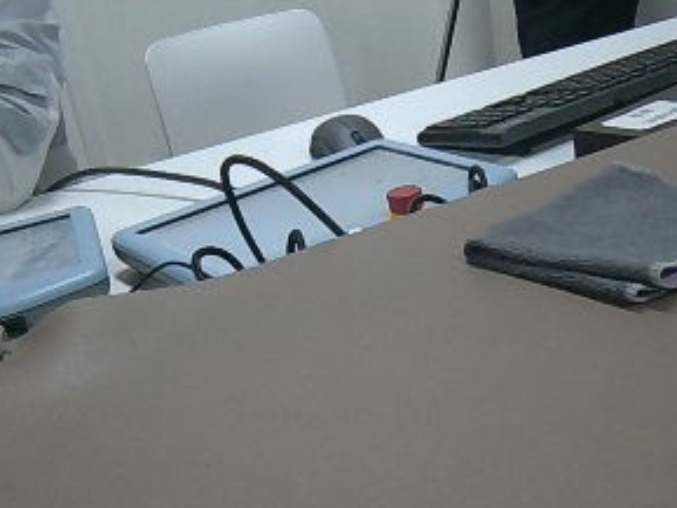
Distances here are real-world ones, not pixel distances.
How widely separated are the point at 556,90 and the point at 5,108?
1.917 ft

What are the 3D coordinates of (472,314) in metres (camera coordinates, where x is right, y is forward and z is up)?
(0.062, 0.504, -0.028)

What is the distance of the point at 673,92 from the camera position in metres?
0.955

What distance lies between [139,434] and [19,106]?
32.59 inches

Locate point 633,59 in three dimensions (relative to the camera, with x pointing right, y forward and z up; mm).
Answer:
(345, 1283, 227)

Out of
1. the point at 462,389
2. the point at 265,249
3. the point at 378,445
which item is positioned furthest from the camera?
the point at 265,249

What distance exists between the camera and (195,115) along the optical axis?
197.8cm

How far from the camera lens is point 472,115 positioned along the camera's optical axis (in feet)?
3.845

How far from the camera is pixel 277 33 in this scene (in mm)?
2039

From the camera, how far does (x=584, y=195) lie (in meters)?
0.597

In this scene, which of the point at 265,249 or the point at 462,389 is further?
the point at 265,249

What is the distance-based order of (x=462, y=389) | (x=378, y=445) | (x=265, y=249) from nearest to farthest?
(x=378, y=445) < (x=462, y=389) < (x=265, y=249)

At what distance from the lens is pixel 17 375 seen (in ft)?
1.712

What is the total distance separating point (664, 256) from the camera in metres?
0.503

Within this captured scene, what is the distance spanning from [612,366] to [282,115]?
1.651 m

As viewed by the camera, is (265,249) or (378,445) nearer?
(378,445)

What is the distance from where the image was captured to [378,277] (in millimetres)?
567

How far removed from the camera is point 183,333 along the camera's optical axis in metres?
0.537

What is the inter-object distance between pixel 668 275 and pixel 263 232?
1.514 feet

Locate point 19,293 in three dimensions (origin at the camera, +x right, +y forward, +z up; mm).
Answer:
(-241, 853, -32)

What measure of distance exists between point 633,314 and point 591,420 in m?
0.093

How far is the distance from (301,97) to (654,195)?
151.2 centimetres
